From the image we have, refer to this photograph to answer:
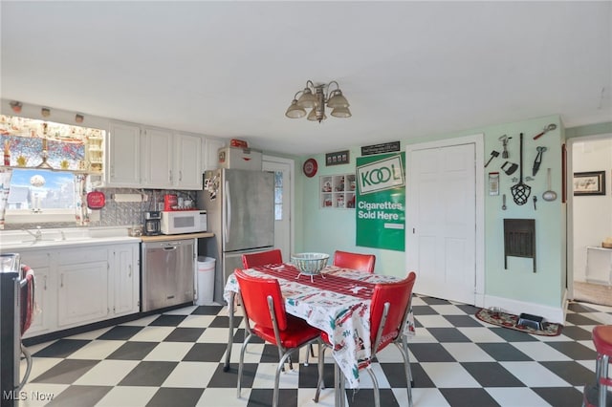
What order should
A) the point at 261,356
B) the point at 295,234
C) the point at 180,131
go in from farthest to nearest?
the point at 295,234
the point at 180,131
the point at 261,356

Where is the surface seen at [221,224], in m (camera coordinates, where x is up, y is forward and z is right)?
(-0.27, 3.93, -1.12)

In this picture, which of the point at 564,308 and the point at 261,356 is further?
the point at 564,308

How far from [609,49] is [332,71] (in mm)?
1730

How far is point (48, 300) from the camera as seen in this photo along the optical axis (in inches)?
111

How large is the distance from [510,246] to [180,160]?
423 centimetres

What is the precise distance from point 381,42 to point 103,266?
132 inches

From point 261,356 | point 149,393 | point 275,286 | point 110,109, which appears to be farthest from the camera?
point 110,109

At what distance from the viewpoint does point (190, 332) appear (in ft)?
9.98

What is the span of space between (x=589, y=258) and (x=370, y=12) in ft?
18.5

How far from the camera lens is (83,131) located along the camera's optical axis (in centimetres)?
344

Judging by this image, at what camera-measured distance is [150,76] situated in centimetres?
230

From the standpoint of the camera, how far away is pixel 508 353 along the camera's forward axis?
8.50ft

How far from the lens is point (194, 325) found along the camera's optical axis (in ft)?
10.6

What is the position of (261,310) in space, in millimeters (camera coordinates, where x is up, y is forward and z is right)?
(-649, 1798, -268)

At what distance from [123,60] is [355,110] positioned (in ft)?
6.69

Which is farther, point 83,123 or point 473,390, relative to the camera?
point 83,123

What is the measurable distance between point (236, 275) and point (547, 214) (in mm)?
3422

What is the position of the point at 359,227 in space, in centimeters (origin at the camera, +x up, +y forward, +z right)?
(-41, 503, 90)

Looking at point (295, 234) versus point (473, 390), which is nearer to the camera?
point (473, 390)

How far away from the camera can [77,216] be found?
3.38m

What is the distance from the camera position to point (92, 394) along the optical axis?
2.04 metres

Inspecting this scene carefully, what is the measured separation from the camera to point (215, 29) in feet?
5.53
